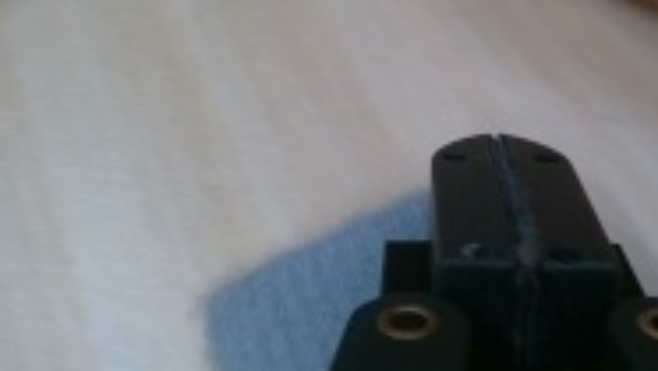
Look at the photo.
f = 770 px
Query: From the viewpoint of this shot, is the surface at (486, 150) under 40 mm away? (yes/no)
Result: No.
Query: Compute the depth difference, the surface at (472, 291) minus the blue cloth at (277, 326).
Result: -52 mm.
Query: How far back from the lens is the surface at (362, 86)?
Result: 141 mm.
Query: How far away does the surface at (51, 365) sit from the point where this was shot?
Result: 133 mm.
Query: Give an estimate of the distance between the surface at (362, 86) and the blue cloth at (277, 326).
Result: 45 mm.
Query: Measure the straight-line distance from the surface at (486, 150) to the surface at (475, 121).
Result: 37 mm.
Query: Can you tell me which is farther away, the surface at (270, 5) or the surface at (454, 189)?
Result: The surface at (270, 5).
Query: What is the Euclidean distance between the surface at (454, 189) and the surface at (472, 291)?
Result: 17 mm.
